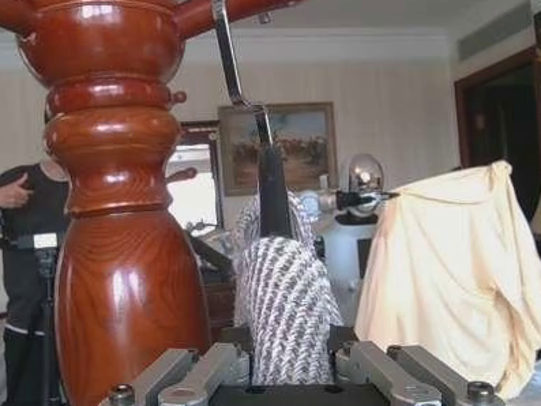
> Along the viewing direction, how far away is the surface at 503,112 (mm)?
Approximately 3960 millimetres.
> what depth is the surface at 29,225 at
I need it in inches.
Somewhere near 78.0 inches.
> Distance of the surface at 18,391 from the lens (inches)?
Roughly 76.2 inches from the viewpoint.
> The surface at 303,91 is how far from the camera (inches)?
It's roughly 149.3 inches from the lens.
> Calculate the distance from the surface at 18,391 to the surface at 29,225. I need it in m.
0.617 metres
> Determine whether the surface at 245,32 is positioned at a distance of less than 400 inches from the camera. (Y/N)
Y.
